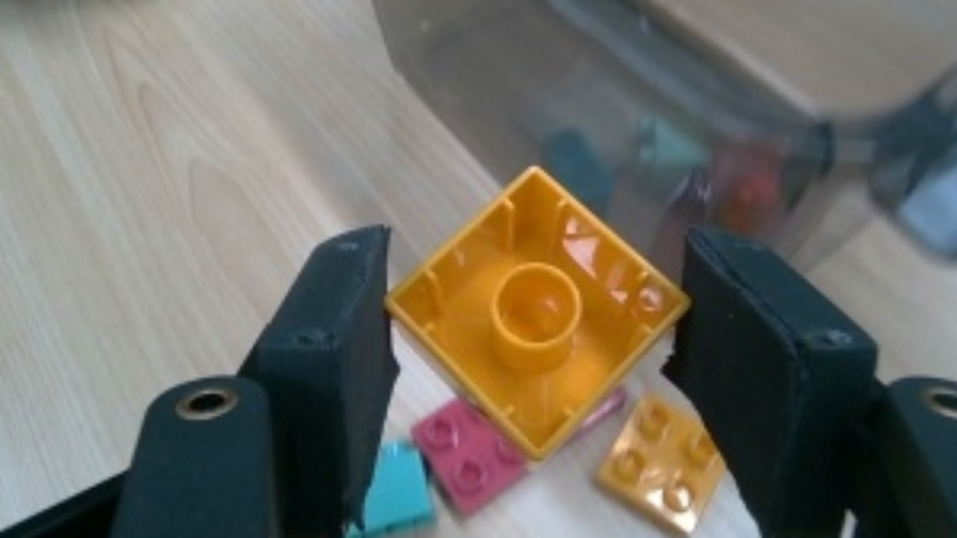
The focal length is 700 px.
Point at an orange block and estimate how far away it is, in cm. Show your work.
Position in the image: (660, 472)
Edges: (619, 436), (712, 492)
Span in pixels = sqrt((712 - 619)**2 + (492 - 436)**2) = 109 px
Actual span ~ 3.1 cm
Depth = focal length * actual span / span in pixels = 700 * 3.1 / 109 = 19.9 cm
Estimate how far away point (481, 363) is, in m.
0.10
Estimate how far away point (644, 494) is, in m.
0.21
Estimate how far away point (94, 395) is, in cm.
24.0
